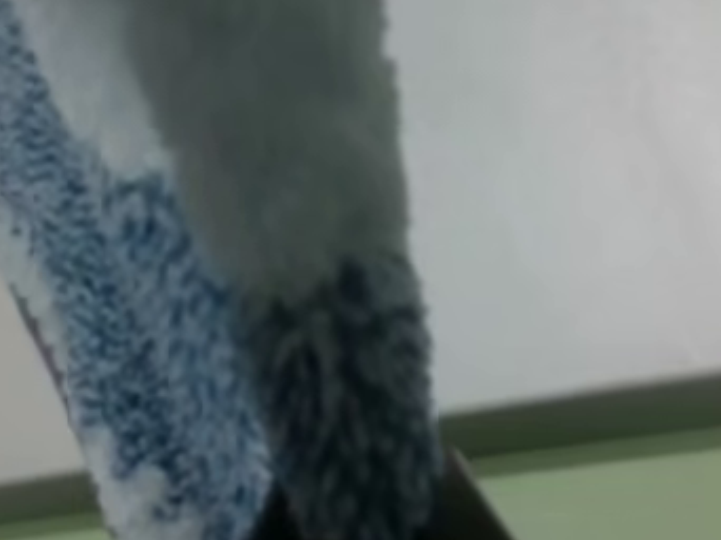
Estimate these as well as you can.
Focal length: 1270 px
Find the depth of the spot at pixel (673, 275). Give it in m. Number only.

0.249

does the spot at pixel (595, 254) sit further than 0.4 meters away from the lens

No.

Checking: how far is the spot at pixel (488, 182) from my camera right now? Give it in m. Number only.

0.247

Say the depth of the spot at pixel (433, 479). Give it in m. Number only.

0.113

I need the actual distance from the spot at pixel (488, 182) to the spot at pixel (595, 254), not the on-screen one. Give it in m. Number only.

0.025

What's the camera depth reading for the spot at pixel (585, 368)? Give it in m. Number only.

0.267

